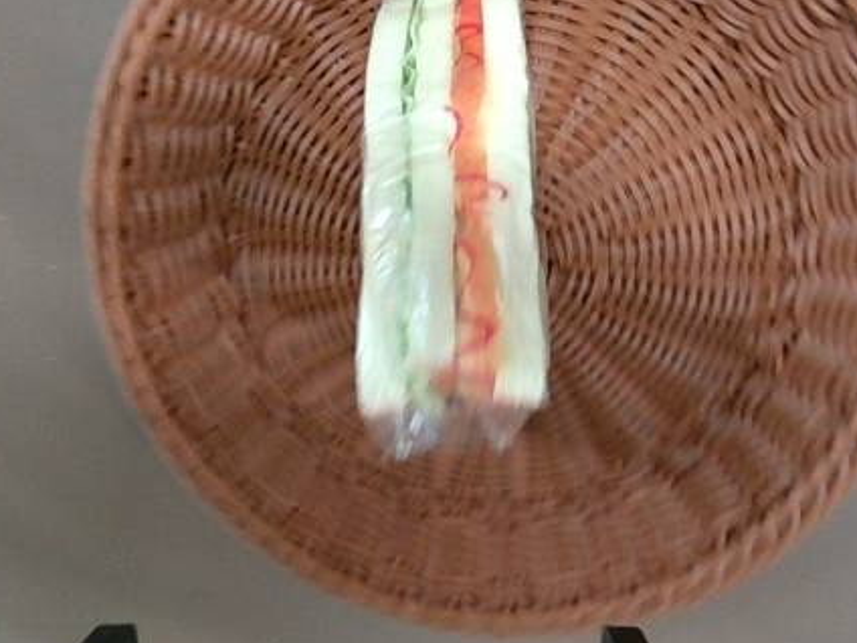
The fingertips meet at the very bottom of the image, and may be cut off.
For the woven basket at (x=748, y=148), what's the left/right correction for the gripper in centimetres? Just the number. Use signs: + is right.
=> 12.7
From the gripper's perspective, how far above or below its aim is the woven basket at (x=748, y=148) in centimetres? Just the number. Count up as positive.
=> 11.7
